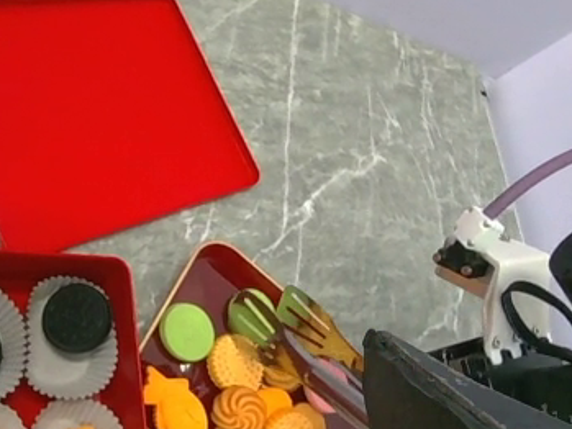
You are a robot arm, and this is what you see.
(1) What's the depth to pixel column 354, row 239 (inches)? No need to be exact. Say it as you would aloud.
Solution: Twenty-six inches.
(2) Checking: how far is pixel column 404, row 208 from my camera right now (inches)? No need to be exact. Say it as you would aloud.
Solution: Twenty-eight inches.
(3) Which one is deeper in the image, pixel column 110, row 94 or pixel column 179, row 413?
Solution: Pixel column 110, row 94.
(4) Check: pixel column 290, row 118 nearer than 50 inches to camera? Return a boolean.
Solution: True
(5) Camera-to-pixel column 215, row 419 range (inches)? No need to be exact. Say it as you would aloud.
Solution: Eighteen inches.
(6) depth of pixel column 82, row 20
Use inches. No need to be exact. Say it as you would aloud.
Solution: Twenty-one inches.
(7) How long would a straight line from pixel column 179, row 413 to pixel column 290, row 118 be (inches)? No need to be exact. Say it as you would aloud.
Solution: Thirteen inches.
